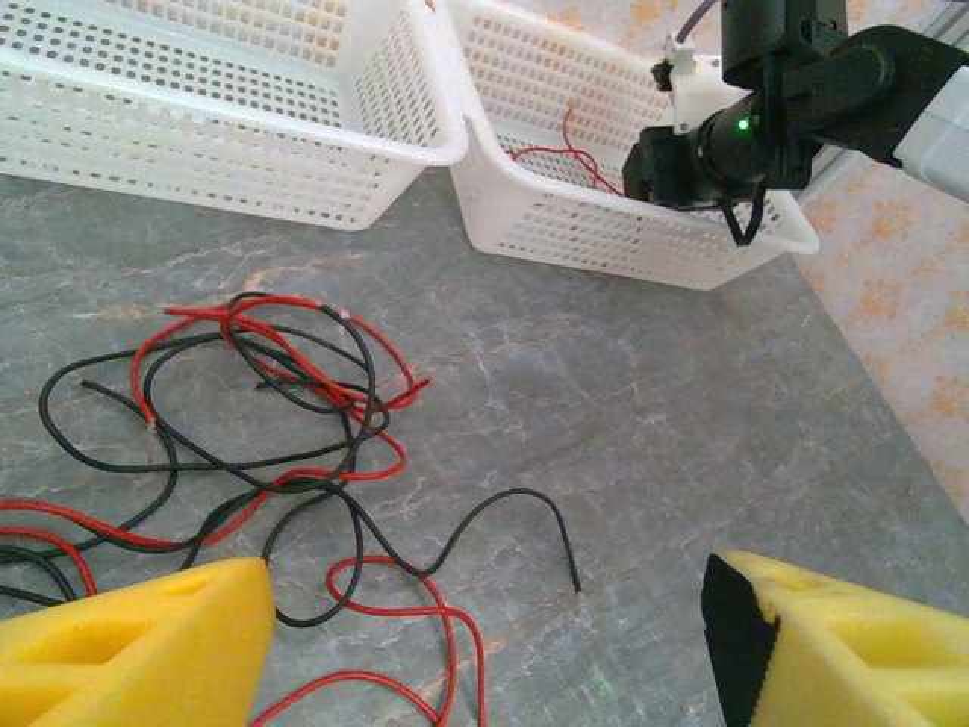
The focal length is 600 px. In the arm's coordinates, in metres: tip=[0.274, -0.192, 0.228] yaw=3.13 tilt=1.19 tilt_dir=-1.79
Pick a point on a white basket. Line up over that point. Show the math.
White basket: at (206, 132)
Going straight down, the gripper lands: below the image
Offset right in the image ≈ -0.103 m
Offset up in the image ≈ 0.264 m
Image right, in the arm's axes = (cos(yaw), sin(yaw)) = (cos(3.13), sin(3.13)) = (-1.000, 0.012)
Image up, in the arm's axes = (-sin(yaw), cos(yaw)) = (-0.012, -1.000)
Move = offset right × image right + offset up × image up = -0.103 × (-1.000, 0.012) + 0.264 × (-0.012, -1.000) = (0.100, -0.265) m
Goal = tip + move = (0.274, -0.192) + (0.100, -0.265) = (0.374, -0.457) m
Length of the move = √(0.100² + (-0.265)²) = 0.283 m
Lined up before moving (within 0.02 m)? 0.283 ≥ 0.02, so no
